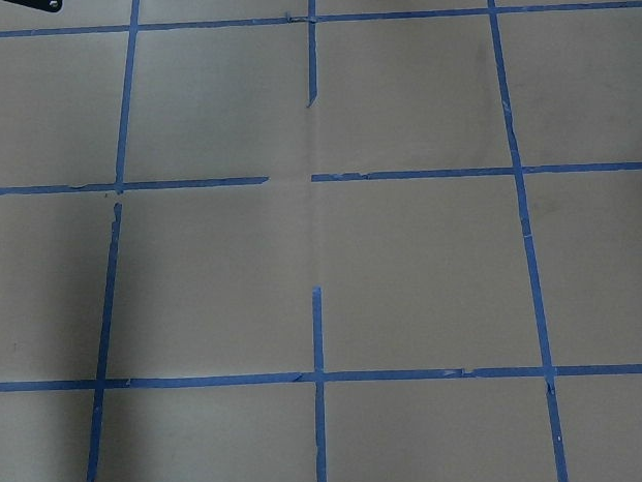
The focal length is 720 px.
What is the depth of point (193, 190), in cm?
88.5
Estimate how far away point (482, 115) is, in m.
0.91
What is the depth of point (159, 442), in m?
0.77
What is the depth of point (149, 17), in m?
1.00
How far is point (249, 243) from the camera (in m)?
0.85
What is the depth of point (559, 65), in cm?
93.5
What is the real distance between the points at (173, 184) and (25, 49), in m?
0.30
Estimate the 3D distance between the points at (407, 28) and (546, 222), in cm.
31.7
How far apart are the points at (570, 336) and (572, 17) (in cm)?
42.7
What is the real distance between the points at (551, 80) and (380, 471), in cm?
52.3
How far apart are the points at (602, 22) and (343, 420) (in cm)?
61.2
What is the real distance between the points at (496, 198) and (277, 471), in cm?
39.9
